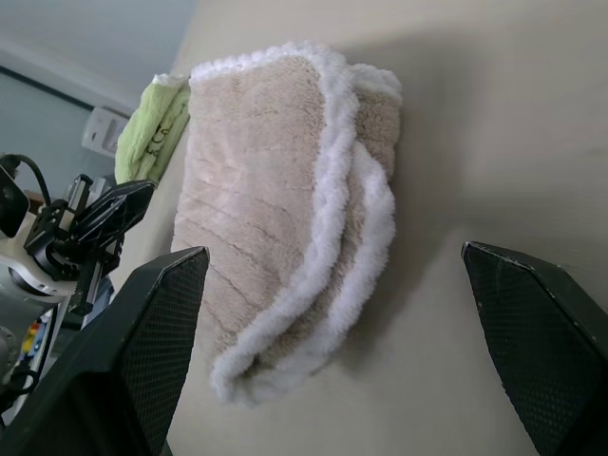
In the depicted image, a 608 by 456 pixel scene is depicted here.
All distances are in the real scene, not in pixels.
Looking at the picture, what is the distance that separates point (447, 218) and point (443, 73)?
1.97 inches

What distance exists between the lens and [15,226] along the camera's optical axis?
0.858ft

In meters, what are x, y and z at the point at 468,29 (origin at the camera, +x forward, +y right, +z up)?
(0.120, 0.053, 0.063)

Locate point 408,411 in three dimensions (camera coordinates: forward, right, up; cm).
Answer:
(10.2, 2.9, -5.1)

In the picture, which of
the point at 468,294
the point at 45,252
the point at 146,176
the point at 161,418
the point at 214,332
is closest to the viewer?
the point at 161,418

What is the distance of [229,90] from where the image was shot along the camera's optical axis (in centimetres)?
17.5

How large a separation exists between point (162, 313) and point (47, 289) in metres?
0.263

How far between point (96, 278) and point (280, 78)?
0.726 feet

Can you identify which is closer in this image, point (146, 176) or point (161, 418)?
point (161, 418)

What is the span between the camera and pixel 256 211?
0.453 ft

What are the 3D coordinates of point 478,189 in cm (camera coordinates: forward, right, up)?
(10.3, 4.8, 1.0)

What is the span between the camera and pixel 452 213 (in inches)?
4.17

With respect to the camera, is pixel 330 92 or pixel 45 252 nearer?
pixel 330 92

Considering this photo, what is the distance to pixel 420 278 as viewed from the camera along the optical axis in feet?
0.352

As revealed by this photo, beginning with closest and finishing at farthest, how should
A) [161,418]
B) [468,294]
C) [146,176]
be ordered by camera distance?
1. [161,418]
2. [468,294]
3. [146,176]

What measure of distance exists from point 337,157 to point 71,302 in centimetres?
24.1

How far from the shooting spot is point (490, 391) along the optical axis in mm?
87

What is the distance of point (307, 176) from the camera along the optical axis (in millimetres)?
117

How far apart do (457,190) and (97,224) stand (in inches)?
10.01

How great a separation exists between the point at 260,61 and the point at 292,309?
0.328ft

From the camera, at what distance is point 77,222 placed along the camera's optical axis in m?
0.279

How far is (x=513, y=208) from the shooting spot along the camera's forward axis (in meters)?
0.095

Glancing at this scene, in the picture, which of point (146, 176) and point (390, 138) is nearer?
point (390, 138)
